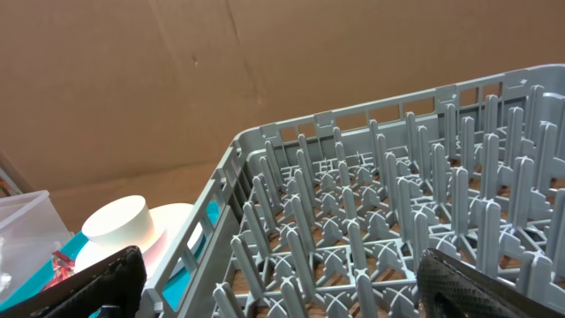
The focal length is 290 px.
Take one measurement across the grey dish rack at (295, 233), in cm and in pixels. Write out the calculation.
Physical size ≈ 41.5 cm
Opposite edges: (198, 199), (559, 188)
Apparent size = sqrt((559 - 198)^2 + (199 - 188)^2) = 361 px
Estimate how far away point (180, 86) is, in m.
0.612
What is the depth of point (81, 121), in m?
0.699
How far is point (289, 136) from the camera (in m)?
0.508
